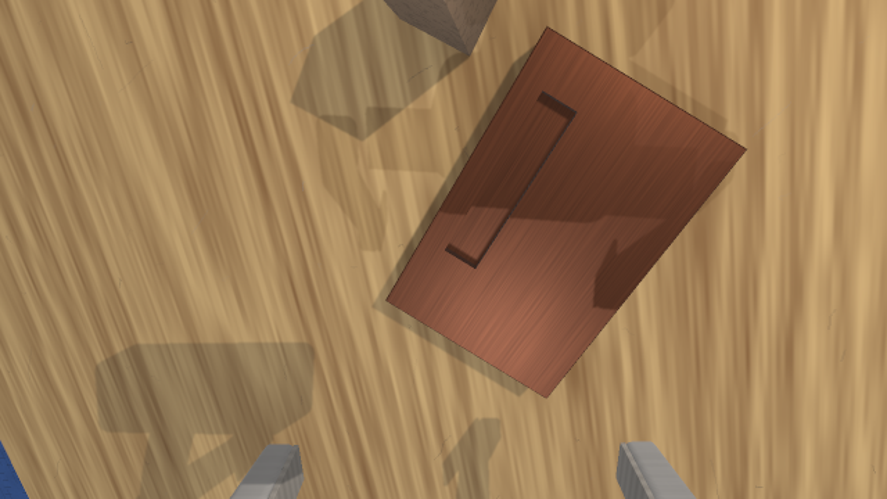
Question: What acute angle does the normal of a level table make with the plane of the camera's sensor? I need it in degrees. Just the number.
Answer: 73

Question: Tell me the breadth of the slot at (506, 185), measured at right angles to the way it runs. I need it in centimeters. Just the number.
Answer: 1.4

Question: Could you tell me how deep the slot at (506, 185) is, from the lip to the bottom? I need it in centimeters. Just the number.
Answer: 0.5

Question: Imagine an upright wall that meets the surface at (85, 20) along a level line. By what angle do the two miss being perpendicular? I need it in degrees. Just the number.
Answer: 0

